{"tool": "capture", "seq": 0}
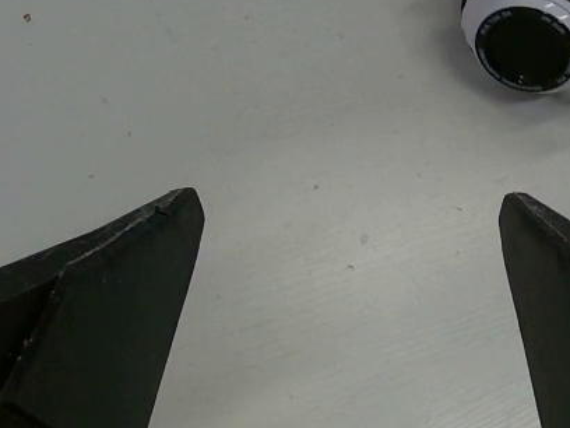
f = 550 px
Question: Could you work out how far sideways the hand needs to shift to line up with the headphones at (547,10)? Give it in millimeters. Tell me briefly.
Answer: 110 millimetres right, more or less.

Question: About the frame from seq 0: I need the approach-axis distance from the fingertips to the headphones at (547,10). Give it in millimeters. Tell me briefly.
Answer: 184 millimetres forward.

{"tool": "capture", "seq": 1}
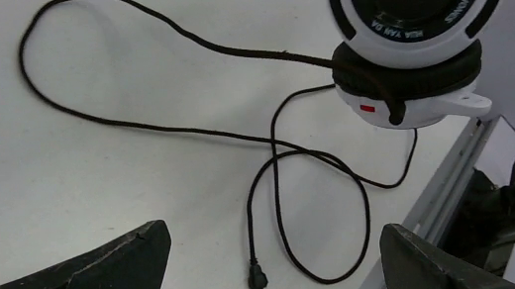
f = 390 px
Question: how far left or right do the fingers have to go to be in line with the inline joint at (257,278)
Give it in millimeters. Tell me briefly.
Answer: That's 22 millimetres left.

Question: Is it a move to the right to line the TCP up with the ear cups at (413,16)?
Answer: yes

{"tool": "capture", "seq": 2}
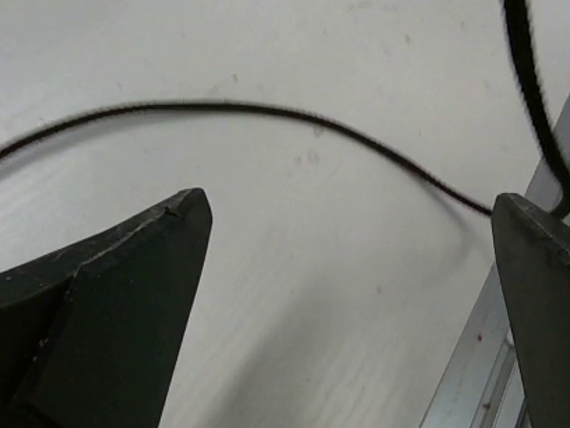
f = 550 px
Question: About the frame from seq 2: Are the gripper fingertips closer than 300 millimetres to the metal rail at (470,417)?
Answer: yes

